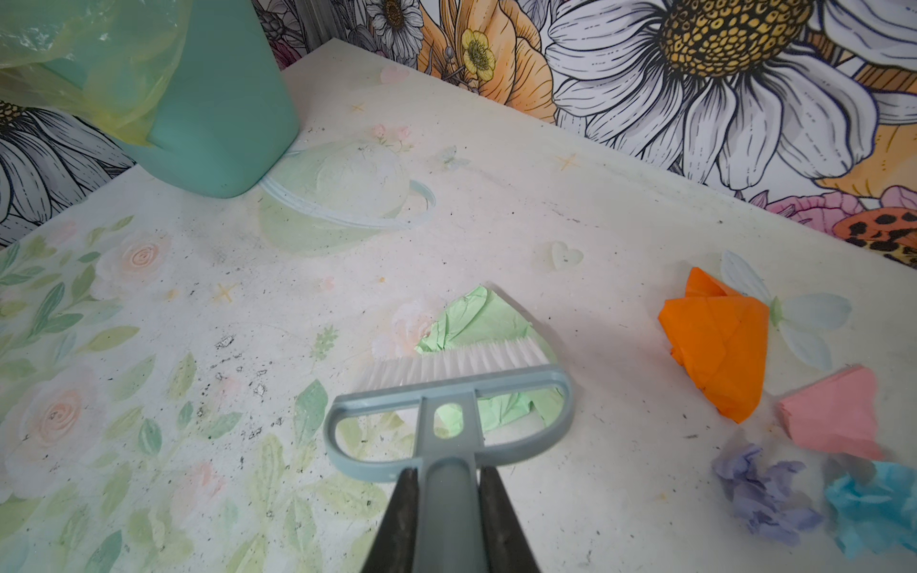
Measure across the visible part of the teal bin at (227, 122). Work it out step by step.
True size ≈ 20.4 cm
Opposite edges: (179, 186), (263, 34)
Size in the image = sqrt((263 - 179)^2 + (186 - 34)^2) = 174 px
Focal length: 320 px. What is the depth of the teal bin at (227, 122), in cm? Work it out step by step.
Depth = focal length * true size / size in the image = 320 * 20.4 / 174 = 37.5 cm
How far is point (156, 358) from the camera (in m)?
0.327
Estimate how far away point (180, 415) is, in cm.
29.7
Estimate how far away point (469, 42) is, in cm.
45.5
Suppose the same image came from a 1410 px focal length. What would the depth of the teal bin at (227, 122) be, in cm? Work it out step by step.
Depth = focal length * true size / size in the image = 1410 * 20.4 / 174 = 165.3 cm
